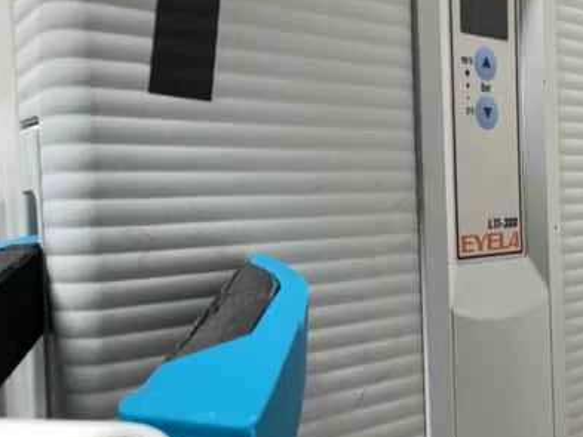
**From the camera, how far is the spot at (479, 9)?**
0.142 m from the camera.

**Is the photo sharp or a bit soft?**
A bit soft

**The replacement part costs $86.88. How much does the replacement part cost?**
$86.88

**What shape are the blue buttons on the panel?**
Round

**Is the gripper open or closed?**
The gripper is open, with a wide gap between its two blue fingers.

